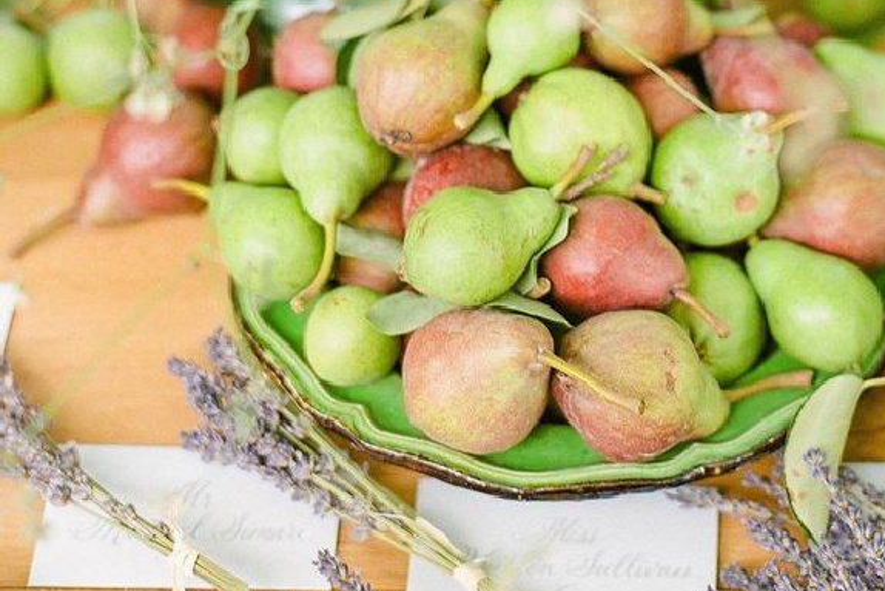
Tell me how far into the scene the white place card at pixel (572,556) sits, measured from the camera. Tell me briefly.
Answer: 29.6 in, roughly.
For my lab report, what is the width of the green pear at pixel (635,386)? Tell me briefly.
Answer: Best guess: 2.1 in.
what is distance of the green ceramic plate at pixel (549,439) to the camera
Tell me briefly.
Answer: Close to 28.9 in.
